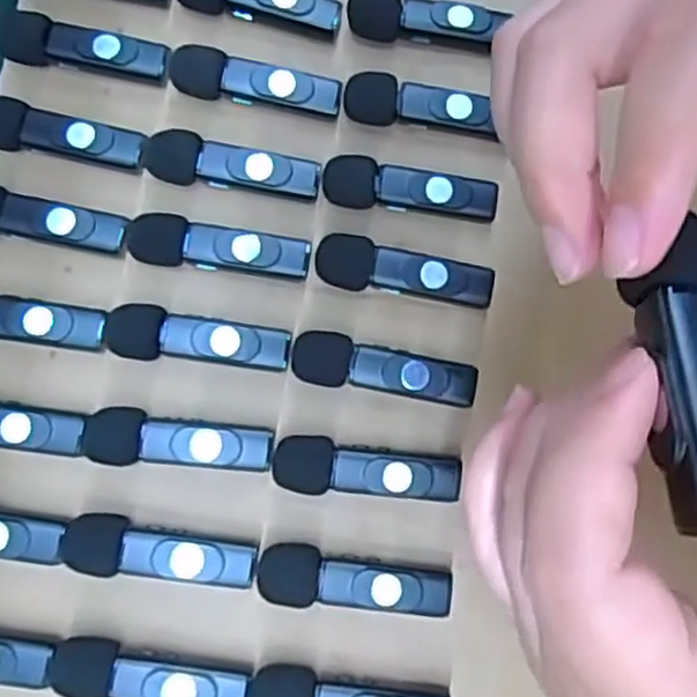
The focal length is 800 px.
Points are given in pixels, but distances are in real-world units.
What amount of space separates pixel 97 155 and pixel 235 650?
0.602 feet

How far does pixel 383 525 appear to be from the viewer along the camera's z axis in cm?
29.7

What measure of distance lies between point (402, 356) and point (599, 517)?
0.151 meters

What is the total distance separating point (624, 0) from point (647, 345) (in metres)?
0.070

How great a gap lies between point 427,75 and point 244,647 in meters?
0.224

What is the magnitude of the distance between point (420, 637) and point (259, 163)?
6.98 inches

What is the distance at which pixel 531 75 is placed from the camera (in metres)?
0.156

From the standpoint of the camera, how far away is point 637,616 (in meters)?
0.138

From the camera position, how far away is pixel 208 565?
0.281 meters

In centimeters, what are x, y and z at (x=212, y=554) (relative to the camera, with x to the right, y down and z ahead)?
(-4.5, 6.8, 28.1)

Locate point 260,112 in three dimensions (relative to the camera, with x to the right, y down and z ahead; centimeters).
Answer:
(-3.4, -9.3, 30.7)

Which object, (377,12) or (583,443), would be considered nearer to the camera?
(583,443)

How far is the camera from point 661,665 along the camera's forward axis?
137mm

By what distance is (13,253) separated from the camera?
299mm

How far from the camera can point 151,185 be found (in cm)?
30.3

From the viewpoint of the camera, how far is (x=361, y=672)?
0.964ft

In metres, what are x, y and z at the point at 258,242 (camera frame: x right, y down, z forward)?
(-0.032, -0.039, 0.288)

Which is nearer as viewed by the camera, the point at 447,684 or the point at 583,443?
the point at 583,443

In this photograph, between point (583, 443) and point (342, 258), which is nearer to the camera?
point (583, 443)

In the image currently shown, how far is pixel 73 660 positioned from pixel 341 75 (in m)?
0.232

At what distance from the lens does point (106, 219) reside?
29.4cm
